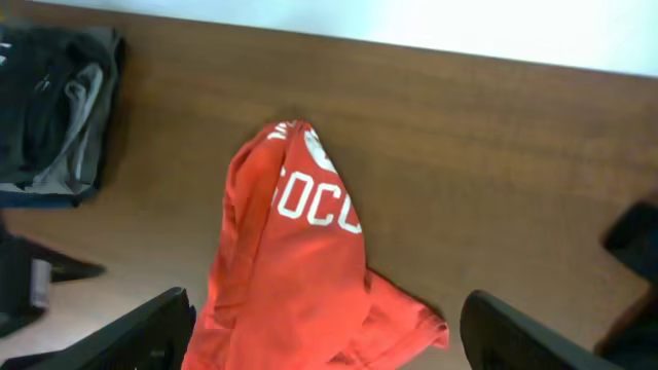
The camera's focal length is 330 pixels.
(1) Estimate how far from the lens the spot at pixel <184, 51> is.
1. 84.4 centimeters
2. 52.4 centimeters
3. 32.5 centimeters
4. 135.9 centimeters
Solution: 2.
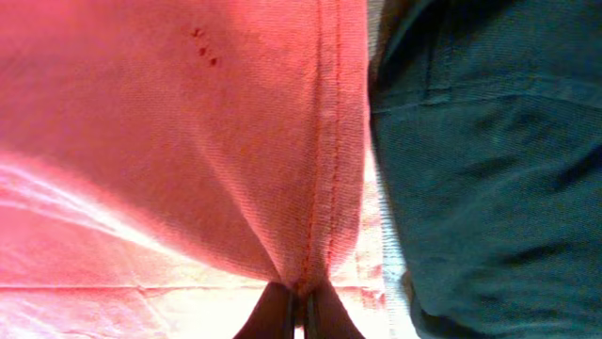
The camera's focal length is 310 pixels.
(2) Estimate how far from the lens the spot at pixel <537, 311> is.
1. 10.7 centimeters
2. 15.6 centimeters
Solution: 2.
